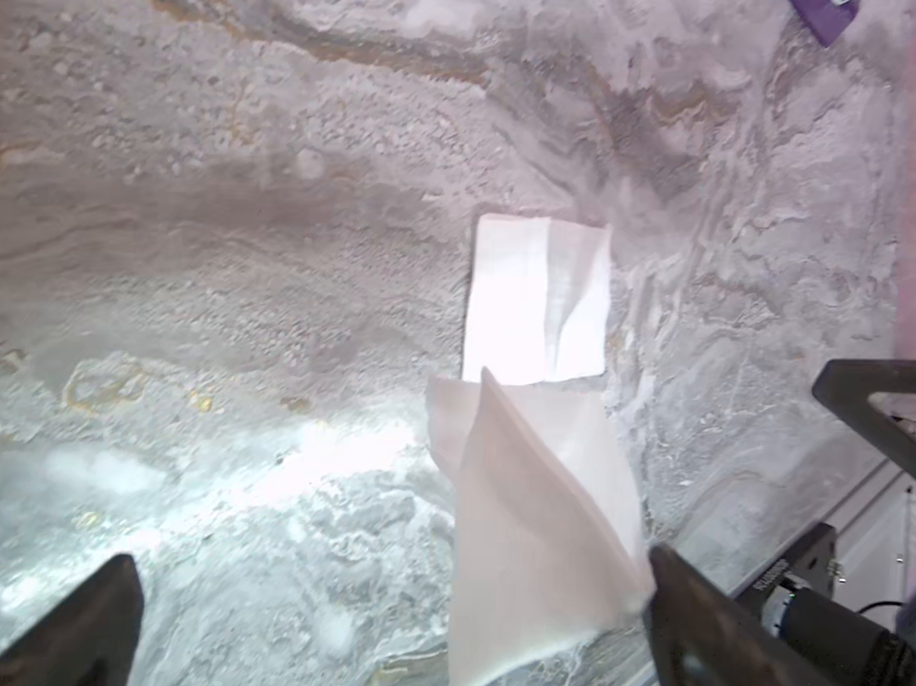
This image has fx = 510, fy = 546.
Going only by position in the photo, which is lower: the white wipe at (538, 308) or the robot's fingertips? the robot's fingertips
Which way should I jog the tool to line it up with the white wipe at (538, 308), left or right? right
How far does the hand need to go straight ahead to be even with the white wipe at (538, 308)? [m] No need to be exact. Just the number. 0.15
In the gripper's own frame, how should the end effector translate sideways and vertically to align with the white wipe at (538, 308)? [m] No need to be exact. right 0.07, then down 0.03
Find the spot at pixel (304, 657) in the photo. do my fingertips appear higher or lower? higher
